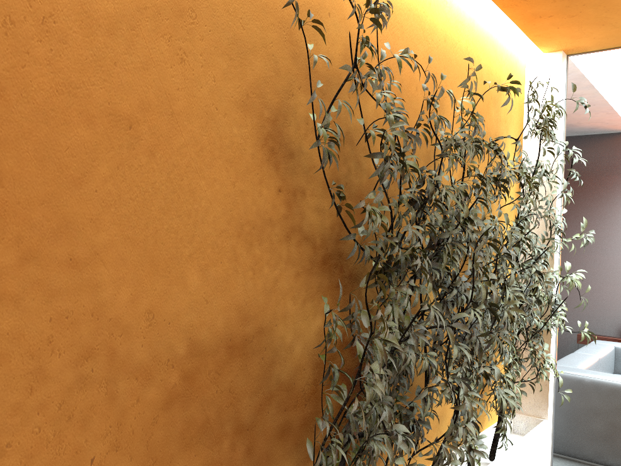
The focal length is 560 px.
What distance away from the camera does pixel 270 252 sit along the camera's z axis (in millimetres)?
1953

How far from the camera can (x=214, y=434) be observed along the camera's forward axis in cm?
177

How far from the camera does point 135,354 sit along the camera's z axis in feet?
5.03

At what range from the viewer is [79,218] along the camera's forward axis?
1.39m

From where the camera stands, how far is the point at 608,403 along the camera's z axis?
160 inches

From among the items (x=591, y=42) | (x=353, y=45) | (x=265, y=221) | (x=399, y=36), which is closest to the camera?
(x=265, y=221)

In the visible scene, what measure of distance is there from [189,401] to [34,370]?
0.50 m

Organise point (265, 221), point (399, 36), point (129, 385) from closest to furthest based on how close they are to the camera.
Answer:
point (129, 385)
point (265, 221)
point (399, 36)

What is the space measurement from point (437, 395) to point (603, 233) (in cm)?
484

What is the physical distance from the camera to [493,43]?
357cm

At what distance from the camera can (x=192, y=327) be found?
169 cm

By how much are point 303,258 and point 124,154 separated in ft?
2.72

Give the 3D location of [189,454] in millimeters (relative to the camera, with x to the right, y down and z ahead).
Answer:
(-366, 672, 1690)

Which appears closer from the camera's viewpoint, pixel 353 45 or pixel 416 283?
pixel 353 45

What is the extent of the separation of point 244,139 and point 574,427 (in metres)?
3.69

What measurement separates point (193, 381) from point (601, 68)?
481 centimetres

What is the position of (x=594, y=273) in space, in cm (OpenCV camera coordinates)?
(339, 49, 665)

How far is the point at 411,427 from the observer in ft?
7.72

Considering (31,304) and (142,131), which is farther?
(142,131)

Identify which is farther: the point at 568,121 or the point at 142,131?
the point at 568,121

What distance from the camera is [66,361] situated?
4.51ft

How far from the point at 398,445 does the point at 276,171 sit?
986 millimetres

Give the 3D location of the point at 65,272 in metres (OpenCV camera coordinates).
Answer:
(-0.60, 0.10, 1.37)
